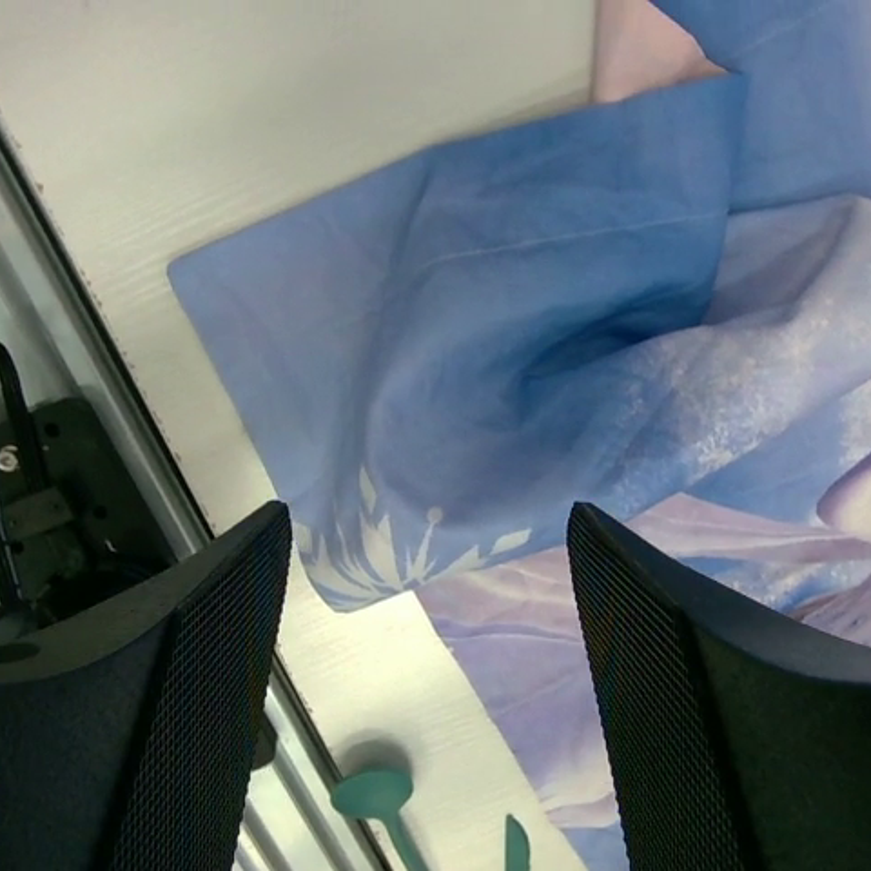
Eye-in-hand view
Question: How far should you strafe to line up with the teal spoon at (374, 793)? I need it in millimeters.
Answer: left 31 millimeters

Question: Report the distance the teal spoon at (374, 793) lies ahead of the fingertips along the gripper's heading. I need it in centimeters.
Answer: 1 centimeter

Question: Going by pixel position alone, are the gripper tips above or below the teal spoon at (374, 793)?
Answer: above

